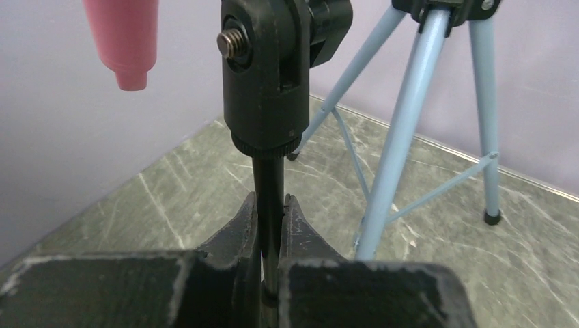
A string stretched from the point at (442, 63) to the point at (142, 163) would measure 49.6 cm.
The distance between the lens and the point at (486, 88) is 22.4 cm.
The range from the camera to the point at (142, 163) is 45.7 cm.
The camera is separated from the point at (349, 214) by 39.8 cm.
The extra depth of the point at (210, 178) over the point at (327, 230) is 6.5 cm.
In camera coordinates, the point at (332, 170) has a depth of 45.5 cm.
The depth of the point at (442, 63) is 46.2 cm.
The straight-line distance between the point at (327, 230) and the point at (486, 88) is 23.6 cm.
